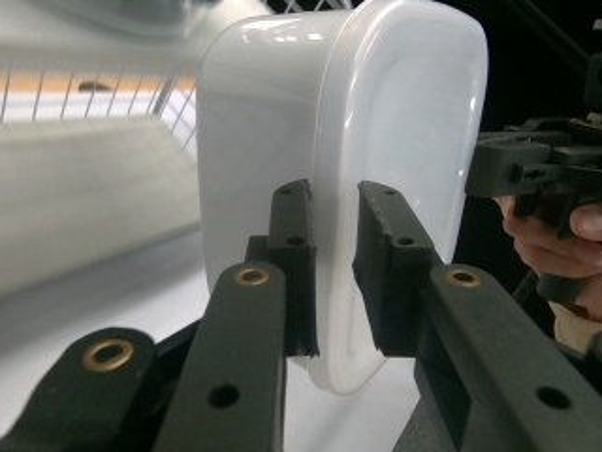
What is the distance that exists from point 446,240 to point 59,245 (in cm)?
28.8

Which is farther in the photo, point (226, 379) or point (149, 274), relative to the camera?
point (149, 274)

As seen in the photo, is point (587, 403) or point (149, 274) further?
point (149, 274)

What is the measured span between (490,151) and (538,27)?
103.0cm

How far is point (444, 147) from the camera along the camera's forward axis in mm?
178

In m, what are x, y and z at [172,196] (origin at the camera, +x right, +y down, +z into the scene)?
(-0.132, -0.030, 0.421)

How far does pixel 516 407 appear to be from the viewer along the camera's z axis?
47mm

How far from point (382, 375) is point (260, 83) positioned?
40.1cm

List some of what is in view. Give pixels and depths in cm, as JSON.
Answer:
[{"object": "white container", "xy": [350, 161], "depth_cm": 11.6}]

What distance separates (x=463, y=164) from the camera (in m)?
0.19

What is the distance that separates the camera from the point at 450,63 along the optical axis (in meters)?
0.17

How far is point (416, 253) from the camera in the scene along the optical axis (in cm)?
8.0

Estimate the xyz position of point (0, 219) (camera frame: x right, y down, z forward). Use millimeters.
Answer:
(-226, -5, 308)

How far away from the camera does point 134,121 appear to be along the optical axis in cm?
46.8

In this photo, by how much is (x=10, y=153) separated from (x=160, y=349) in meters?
0.37

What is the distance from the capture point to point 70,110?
0.42 meters

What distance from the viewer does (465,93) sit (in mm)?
176

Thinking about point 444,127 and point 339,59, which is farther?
point 444,127
